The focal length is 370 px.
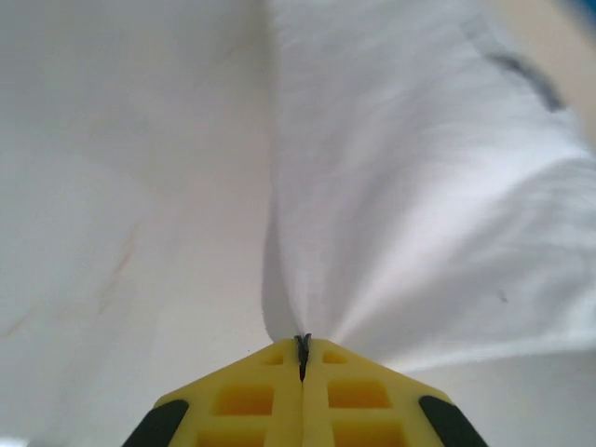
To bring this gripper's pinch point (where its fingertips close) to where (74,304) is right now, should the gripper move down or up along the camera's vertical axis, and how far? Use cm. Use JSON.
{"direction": "down", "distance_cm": 3.3}

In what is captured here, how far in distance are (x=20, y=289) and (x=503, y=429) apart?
0.571 meters

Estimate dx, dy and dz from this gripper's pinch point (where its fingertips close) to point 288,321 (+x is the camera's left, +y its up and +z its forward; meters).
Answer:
(0.012, -0.066, 0.280)

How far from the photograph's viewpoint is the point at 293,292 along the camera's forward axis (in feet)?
1.251

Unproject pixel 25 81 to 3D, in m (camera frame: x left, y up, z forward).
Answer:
(0.233, 0.121, 0.309)

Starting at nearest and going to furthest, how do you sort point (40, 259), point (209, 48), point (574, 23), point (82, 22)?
1. point (40, 259)
2. point (82, 22)
3. point (209, 48)
4. point (574, 23)

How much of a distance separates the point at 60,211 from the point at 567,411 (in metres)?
0.705

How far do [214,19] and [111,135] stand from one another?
0.176 metres

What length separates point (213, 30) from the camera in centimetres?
39.3

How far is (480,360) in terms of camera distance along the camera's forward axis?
0.480 m

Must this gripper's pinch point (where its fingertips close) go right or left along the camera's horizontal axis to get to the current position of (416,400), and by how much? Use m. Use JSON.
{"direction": "right", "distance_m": 0.019}

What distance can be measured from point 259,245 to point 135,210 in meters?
0.121

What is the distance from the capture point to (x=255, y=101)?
0.400 meters

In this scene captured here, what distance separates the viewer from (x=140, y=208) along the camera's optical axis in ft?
1.087

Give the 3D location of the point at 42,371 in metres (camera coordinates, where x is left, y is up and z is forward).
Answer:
(0.199, -0.115, 0.282)

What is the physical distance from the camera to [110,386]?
30.0 cm

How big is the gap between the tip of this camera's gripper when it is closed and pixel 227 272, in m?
0.271

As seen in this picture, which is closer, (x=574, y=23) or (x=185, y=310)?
(x=185, y=310)

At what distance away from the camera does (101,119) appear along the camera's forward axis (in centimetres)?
33.0

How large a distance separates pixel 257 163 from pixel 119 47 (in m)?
0.171

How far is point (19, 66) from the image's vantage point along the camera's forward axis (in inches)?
12.17

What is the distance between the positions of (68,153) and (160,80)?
112 mm

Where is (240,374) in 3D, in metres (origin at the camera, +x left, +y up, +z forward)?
(0.012, -0.031, 0.074)

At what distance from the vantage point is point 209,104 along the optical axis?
0.376 meters

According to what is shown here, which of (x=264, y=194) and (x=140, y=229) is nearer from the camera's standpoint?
(x=140, y=229)

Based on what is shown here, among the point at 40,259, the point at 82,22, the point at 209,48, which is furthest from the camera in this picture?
the point at 209,48

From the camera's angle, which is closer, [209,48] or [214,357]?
[214,357]
